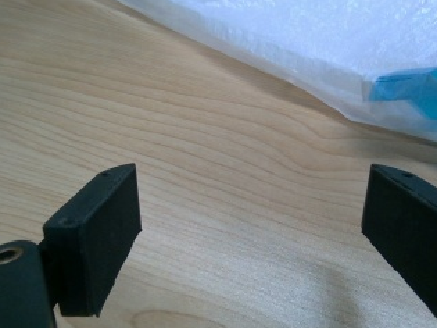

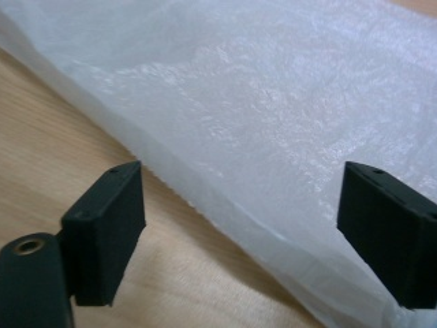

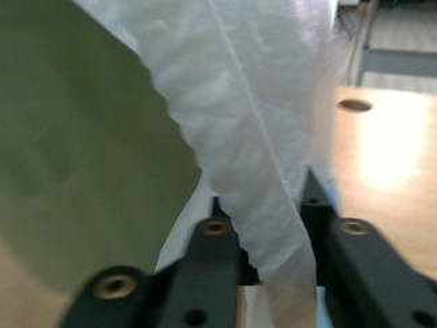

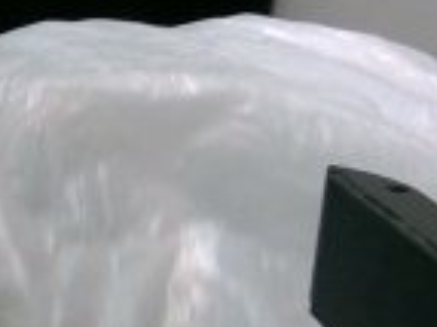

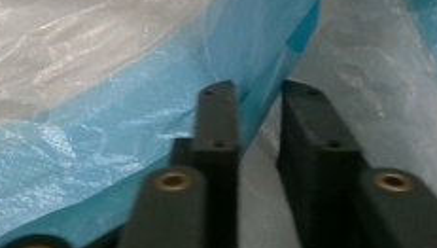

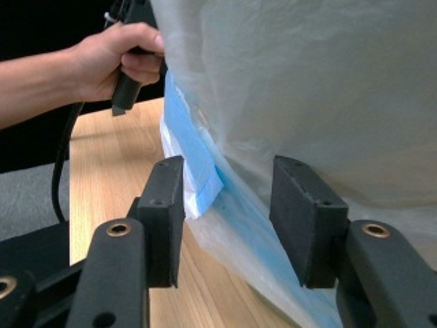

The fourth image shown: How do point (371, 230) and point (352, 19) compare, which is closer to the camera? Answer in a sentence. In the comparison between point (371, 230) and point (352, 19), the closer to the camera is point (371, 230).
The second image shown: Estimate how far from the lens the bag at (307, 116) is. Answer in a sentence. The range from the camera to the bag at (307, 116) is 172 mm.
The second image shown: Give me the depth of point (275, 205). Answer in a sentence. As far as I can tell, point (275, 205) is 136 mm from the camera.
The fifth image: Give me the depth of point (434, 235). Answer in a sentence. From where the picture was taken, point (434, 235) is about 56 mm away.
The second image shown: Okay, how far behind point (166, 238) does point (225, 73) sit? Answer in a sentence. The additional distance from the camera to point (225, 73), beyond point (166, 238), is 67 mm.
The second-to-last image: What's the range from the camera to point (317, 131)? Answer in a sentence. Relative to the camera, point (317, 131) sits at a depth of 80 mm.
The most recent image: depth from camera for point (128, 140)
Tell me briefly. The depth of point (128, 140) is 387 mm.
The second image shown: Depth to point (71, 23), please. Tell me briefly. Point (71, 23) has a depth from the camera of 216 mm.
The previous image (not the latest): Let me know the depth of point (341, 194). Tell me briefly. Along the camera's viewing axis, point (341, 194) is 75 mm out.
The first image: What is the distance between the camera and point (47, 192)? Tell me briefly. The distance from the camera to point (47, 192) is 160 mm.
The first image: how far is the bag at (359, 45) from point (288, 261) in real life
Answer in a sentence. Going straight from point (288, 261) to the bag at (359, 45) covers 178 mm.
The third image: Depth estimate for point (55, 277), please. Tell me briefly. Along the camera's viewing axis, point (55, 277) is 205 mm out.
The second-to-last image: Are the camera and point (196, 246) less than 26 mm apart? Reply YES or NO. NO
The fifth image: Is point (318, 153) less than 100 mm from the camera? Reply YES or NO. YES
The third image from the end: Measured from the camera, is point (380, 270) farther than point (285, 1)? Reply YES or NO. NO
